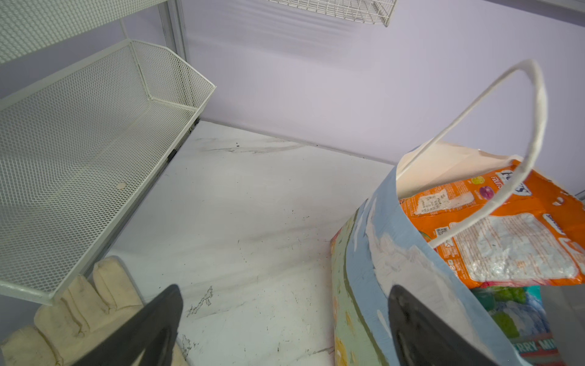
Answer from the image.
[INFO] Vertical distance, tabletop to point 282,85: 129 millimeters
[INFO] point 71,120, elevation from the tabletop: 184 millimeters
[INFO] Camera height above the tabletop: 376 millimeters
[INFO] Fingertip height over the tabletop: 272 millimeters
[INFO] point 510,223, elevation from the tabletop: 246 millimeters
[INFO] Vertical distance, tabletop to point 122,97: 170 millimeters
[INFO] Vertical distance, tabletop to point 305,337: 0 millimeters
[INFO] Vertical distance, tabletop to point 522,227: 250 millimeters
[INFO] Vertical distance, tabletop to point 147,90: 155 millimeters
